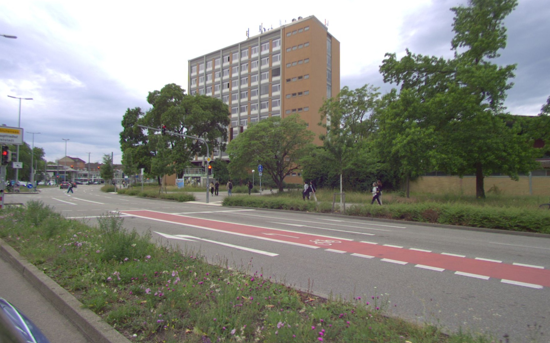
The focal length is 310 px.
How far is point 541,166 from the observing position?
2075 centimetres

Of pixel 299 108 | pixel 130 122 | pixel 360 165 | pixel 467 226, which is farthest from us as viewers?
pixel 299 108

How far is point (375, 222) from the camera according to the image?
1411 centimetres

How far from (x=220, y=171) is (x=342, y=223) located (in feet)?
159

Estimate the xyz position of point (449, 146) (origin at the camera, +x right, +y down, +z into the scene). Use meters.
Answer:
(11.69, -1.61, 21.04)

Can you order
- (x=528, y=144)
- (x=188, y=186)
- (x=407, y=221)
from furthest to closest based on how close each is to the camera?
(x=188, y=186), (x=528, y=144), (x=407, y=221)

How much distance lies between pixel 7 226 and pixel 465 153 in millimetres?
23208

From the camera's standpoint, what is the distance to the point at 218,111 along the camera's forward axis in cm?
5931

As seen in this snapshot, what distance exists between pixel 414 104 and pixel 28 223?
68.4ft

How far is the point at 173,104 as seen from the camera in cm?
6536

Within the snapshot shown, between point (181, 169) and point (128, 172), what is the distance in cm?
1305

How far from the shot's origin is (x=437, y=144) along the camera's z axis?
69.8ft

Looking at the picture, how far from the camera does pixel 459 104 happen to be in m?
20.2

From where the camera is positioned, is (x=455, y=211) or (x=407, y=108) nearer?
(x=455, y=211)

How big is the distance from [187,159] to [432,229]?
163 ft

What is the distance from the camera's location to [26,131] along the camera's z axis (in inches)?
703

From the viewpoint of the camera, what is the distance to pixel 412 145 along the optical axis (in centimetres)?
1901

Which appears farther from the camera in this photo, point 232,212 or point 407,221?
point 232,212

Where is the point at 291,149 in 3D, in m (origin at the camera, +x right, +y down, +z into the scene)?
(1.54, -2.11, 30.08)

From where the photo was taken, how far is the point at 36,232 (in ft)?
25.1

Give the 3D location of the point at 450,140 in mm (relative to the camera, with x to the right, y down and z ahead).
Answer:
(12056, -2098, 21567)

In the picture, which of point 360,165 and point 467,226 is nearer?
point 467,226

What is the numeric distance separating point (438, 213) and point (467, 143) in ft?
35.7
